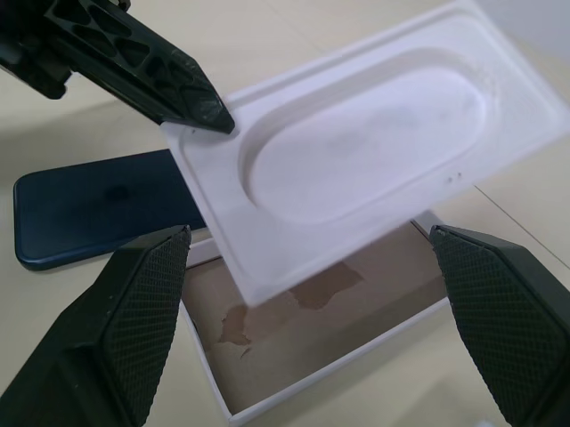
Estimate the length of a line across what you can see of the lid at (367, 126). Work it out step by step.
Real size: about 7.7 cm
Opposite edges: (332, 55), (411, 216)
Size in pixels = sqrt((411 - 332)^2 + (216 - 55)^2) = 179 px
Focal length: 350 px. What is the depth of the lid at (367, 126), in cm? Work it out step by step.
Distance from the camera = focal length * real size / size in pixels = 350 * 7.7 / 179 = 15.1 cm
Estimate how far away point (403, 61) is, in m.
0.155
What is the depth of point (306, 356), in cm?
17.5
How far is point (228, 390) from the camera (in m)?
0.161
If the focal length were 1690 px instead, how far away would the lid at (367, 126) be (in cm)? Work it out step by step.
Distance from the camera = focal length * real size / size in pixels = 1690 * 7.7 / 179 = 72.7 cm
